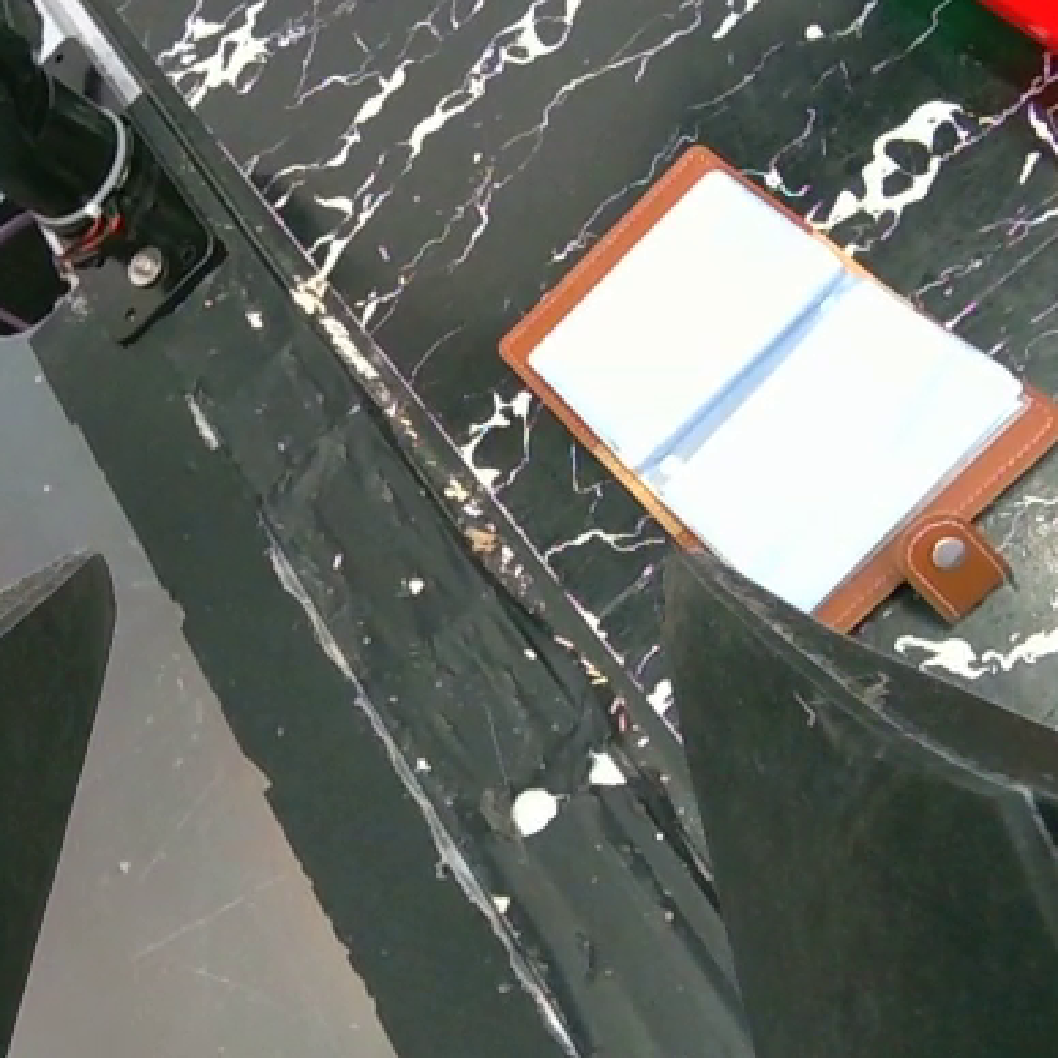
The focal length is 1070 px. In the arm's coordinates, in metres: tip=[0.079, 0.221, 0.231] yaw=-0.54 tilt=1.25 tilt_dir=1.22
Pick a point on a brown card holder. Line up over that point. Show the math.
Brown card holder: pixel (933, 554)
Where the gripper would land: (742, 707)
Offset right in the picture ~ 0.061 m
Offset up in the picture ~ 0.036 m
Picture right, in the arm's axes = (cos(yaw), sin(yaw)) = (cos(-0.54), sin(-0.54)) = (0.858, -0.514)
Picture up, in the arm's axes = (-sin(yaw), cos(yaw)) = (0.514, 0.858)
Move = offset right * picture right + offset up * picture up = 0.061 * (0.858, -0.514) + 0.036 * (0.514, 0.858) = (0.071, 0.000) m
Goal = tip + move = (0.079, 0.221) + (0.071, 0.000) = (0.150, 0.221) m
Length of the move = sqrt(0.071**2 + 0.000**2) = 0.071 m
Lined up before moving (within 0.02 m)? 0.071 >= 0.02, so no
